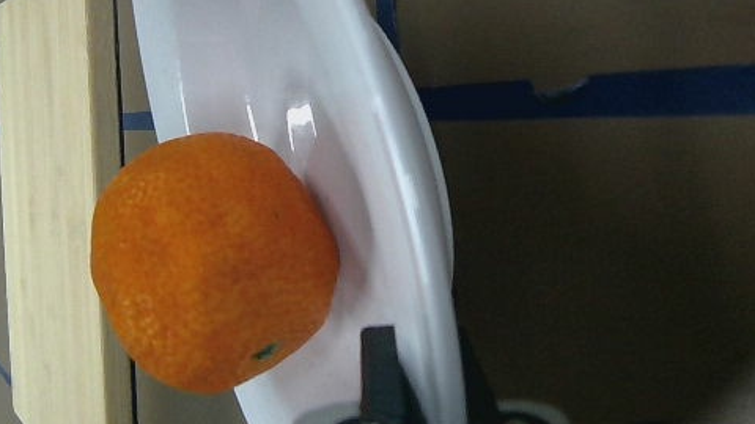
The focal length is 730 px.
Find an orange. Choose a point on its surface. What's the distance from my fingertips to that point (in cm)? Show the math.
Where the fingertips would meet: at (417, 378), depth ≈ 16.0 cm
Orange: at (213, 258), depth ≈ 17.0 cm
Forward = object depth − fingertip depth = 17.0 − 16.0 = 1.0 cm
Right of the fingertips ≈ -4.7 cm
Down from the fingertips ≈ -2.4 cm
Distance = √(forward² + right² + down²) = √(1.0² + (-4.7)² + (-2.4)²) = 5.4 cm
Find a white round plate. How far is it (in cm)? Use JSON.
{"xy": [261, 46], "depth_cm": 23.2}
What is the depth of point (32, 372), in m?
0.530
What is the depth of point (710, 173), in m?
0.144
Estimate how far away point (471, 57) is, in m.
0.193
